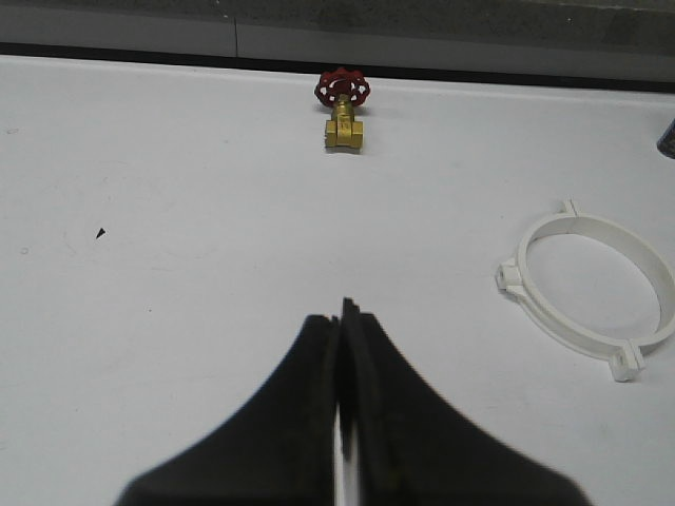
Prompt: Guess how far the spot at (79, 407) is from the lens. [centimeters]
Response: Roughly 31.0 centimeters.

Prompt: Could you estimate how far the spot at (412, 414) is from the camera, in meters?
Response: Roughly 0.077 meters.

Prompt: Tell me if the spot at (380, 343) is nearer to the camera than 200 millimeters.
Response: Yes.

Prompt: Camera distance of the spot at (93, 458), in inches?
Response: Roughly 11.5 inches.

